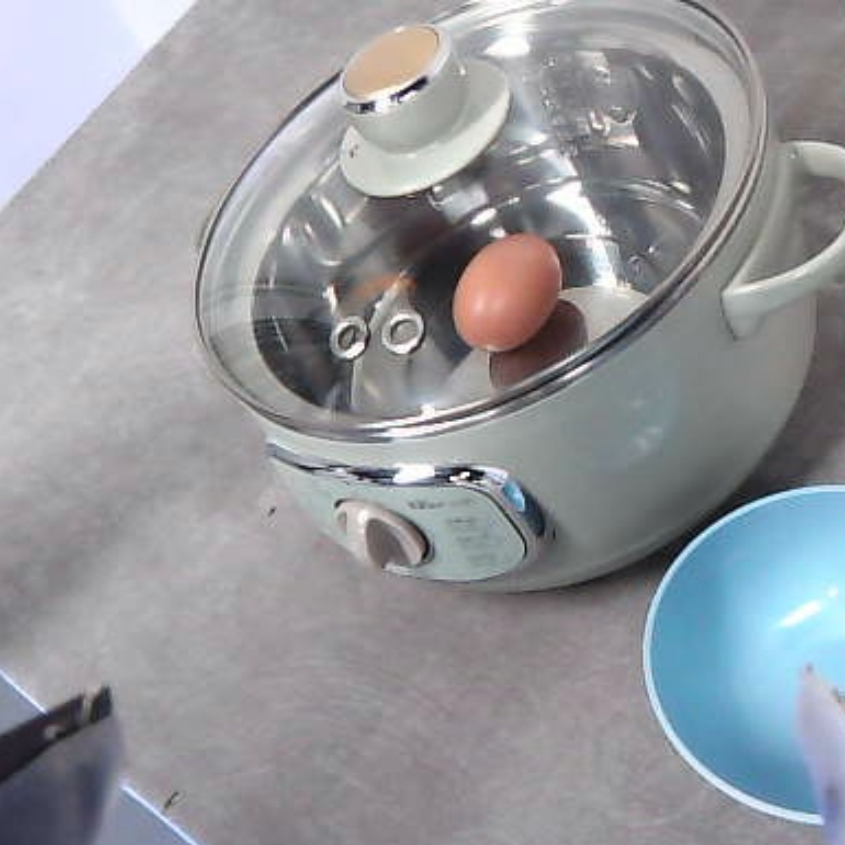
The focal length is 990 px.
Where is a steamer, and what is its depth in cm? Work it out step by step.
Pixel: (672, 462)
Opposite edges: (299, 503), (759, 66)
Size in pixels = sqrt((759 - 299)**2 + (503 - 66)**2) = 634 px
True size ~ 23.5 cm
Distance from the camera = focal length * true size / size in pixels = 990 * 23.5 / 634 = 36.7 cm
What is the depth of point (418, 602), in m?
0.465
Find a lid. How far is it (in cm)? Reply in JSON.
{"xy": [628, 132], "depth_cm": 42.7}
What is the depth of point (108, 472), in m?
0.603
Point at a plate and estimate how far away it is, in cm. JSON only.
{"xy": [837, 648], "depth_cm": 36.8}
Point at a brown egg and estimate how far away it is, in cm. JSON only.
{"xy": [508, 293], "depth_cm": 42.6}
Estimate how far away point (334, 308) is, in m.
0.461
